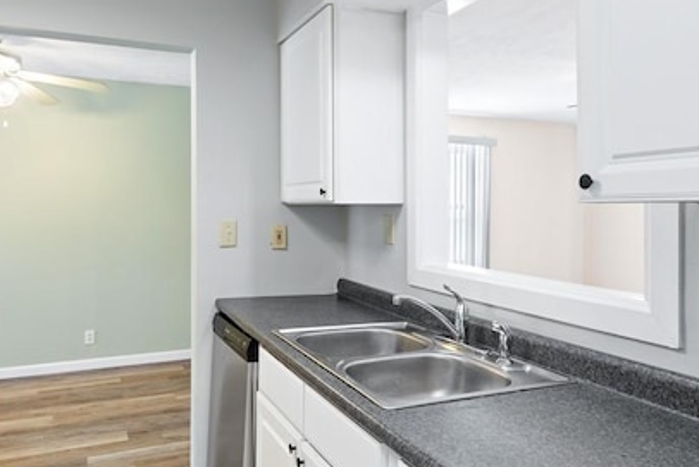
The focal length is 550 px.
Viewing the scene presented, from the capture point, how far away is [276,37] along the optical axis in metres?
2.50

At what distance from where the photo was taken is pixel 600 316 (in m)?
1.30

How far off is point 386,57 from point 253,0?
0.80 m

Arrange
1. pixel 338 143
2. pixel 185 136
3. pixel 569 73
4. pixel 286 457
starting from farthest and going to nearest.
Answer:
1. pixel 185 136
2. pixel 569 73
3. pixel 338 143
4. pixel 286 457

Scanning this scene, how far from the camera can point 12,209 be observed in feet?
13.2

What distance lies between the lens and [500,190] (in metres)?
5.91

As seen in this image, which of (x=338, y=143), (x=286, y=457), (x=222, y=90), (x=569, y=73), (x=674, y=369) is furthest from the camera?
(x=569, y=73)

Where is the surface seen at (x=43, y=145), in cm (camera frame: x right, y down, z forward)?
(-232, -67, 406)

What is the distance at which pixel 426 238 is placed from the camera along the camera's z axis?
2.05m

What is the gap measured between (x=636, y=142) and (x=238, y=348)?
1.55m

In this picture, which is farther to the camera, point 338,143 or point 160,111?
point 160,111

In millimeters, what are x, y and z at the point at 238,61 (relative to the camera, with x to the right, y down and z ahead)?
(-506, -784, 2448)

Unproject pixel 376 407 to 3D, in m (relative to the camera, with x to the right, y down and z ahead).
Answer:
(0.05, 0.35, 1.15)

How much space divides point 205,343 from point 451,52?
90.3 inches

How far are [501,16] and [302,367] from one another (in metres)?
2.16

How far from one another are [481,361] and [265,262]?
128 centimetres

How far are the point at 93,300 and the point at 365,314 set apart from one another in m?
2.98

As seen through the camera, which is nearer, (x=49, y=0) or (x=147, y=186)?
(x=49, y=0)

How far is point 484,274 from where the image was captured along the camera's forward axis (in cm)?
179

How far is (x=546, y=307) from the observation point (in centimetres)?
146

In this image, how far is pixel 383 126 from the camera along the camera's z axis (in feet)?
6.84

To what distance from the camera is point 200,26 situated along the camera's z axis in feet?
7.77

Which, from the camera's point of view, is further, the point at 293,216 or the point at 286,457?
the point at 293,216
